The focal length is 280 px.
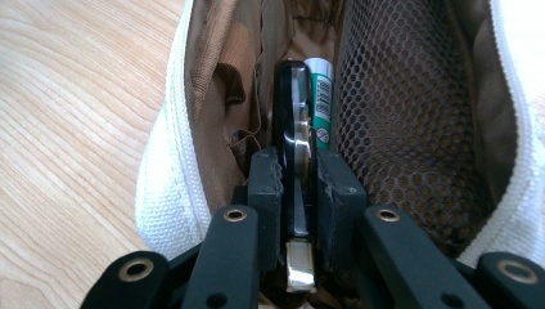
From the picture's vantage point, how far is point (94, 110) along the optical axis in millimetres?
203

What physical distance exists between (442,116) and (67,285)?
0.625 ft

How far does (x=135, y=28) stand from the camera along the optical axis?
0.247 metres

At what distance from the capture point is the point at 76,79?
219mm

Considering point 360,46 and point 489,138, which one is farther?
point 360,46

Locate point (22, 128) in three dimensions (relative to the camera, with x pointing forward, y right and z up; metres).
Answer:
(0.197, -0.177, 0.019)

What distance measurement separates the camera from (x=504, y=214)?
0.054 meters

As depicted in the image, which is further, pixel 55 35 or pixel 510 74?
pixel 55 35

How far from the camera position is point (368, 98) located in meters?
0.116

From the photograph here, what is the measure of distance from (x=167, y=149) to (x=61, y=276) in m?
0.138

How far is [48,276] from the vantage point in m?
0.148

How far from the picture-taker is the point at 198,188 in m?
0.065

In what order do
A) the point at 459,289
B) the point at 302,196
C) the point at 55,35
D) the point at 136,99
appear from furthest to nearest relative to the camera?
the point at 55,35 → the point at 136,99 → the point at 302,196 → the point at 459,289

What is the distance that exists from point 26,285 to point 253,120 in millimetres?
152

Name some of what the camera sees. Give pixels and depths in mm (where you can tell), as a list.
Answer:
- dark mesh pocket (411, 116)
- white-and-green tube (319, 97): 166 mm

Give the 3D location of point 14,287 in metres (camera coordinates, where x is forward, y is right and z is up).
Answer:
(0.146, -0.135, -0.070)

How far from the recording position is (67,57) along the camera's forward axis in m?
0.232

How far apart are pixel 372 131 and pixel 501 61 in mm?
48
